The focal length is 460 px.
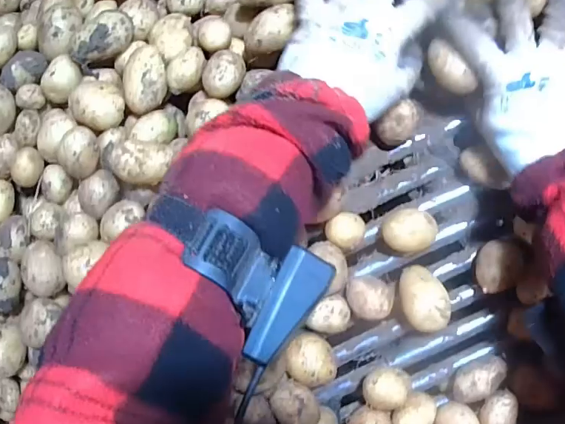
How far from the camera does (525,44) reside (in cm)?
30.0

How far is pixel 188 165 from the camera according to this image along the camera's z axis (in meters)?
0.258

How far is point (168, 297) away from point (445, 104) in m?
0.306

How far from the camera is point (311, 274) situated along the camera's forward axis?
26.0cm

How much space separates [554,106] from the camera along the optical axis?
0.304 metres

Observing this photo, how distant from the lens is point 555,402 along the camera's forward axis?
14.15 inches

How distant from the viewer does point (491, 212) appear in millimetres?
392

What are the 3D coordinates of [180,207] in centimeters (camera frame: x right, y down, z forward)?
(-5.6, -0.5, 24.7)

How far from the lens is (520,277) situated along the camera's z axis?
367 mm

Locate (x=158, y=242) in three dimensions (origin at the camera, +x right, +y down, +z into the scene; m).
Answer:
(-0.065, 0.012, 0.230)

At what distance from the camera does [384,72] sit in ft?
1.026

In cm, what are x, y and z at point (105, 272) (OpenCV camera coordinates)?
(-9.2, 2.4, 22.0)

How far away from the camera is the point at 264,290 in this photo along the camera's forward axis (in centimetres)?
25.6
